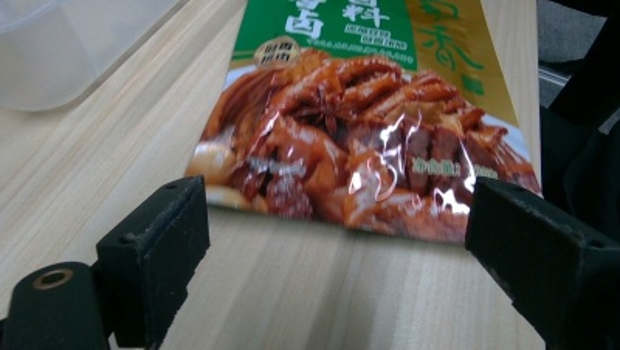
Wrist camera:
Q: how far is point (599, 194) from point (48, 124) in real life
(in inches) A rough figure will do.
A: about 13 inches
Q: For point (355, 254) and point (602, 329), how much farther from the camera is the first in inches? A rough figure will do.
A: about 3 inches
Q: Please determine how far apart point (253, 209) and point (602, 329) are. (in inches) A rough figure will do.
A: about 4 inches
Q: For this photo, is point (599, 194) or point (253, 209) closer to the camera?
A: point (253, 209)
